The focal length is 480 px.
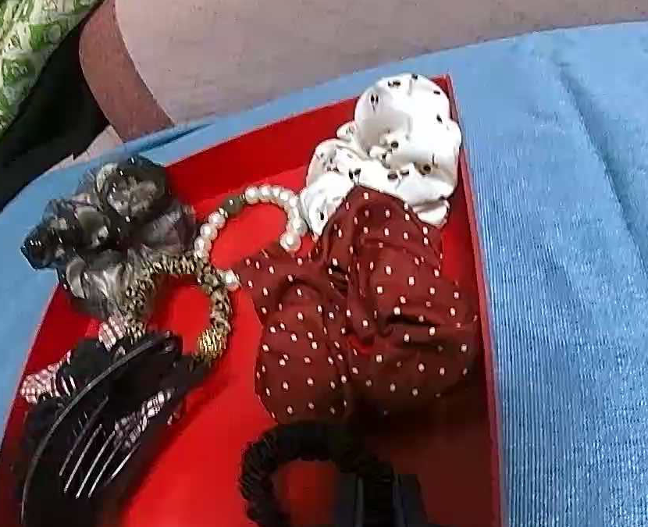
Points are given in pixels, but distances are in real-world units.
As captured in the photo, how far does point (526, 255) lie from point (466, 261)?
2.5 cm

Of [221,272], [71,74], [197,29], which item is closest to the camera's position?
[221,272]

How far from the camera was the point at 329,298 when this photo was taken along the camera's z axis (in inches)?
6.71

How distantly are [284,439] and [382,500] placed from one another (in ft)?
0.109

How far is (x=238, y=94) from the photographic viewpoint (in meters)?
0.415

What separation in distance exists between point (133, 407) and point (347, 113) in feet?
0.566

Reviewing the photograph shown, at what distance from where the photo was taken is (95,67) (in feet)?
1.417

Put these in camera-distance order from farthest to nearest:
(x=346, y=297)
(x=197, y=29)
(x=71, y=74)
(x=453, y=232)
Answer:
(x=71, y=74) → (x=197, y=29) → (x=453, y=232) → (x=346, y=297)

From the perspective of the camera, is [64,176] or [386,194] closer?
[386,194]

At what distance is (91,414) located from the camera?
153 millimetres

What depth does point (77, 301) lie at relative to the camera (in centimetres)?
23.5

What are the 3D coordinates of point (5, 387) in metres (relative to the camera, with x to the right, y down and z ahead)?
(-0.234, 0.076, 0.286)

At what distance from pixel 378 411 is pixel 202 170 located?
19.4cm

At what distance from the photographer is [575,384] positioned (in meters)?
0.137

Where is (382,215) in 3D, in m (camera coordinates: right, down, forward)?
(0.021, -0.018, 0.175)

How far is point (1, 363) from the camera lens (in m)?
0.309

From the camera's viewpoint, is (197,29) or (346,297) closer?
(346,297)

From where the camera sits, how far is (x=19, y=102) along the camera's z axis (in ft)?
1.554

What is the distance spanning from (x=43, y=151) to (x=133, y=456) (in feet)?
1.674

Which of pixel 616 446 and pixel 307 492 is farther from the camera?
pixel 307 492

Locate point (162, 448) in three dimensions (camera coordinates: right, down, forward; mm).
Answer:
(-72, 77, 189)

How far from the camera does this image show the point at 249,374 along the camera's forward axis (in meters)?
0.194

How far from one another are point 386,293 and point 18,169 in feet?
1.910
